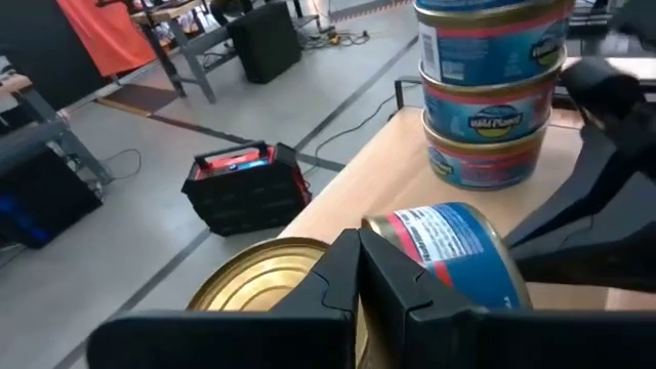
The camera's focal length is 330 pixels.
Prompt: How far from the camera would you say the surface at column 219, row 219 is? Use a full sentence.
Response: The camera sees the surface at column 219, row 219 at a depth of 5 feet.

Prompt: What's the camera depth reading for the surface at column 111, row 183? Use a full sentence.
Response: Seen from the camera, the surface at column 111, row 183 lies at a depth of 8 feet.

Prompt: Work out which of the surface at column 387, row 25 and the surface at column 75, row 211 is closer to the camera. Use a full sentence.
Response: Between the surface at column 387, row 25 and the surface at column 75, row 211, the one more in the foreground is the surface at column 75, row 211.

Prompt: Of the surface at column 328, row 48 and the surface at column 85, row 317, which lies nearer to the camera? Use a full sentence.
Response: From the camera's viewpoint, the closer of the surface at column 328, row 48 and the surface at column 85, row 317 is the surface at column 85, row 317.

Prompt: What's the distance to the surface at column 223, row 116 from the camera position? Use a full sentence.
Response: In camera coordinates, the surface at column 223, row 116 has a depth of 10 feet.

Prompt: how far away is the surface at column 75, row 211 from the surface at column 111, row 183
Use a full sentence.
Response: In the real scene, the surface at column 111, row 183 and the surface at column 75, row 211 are separated by 1 foot, point to point.

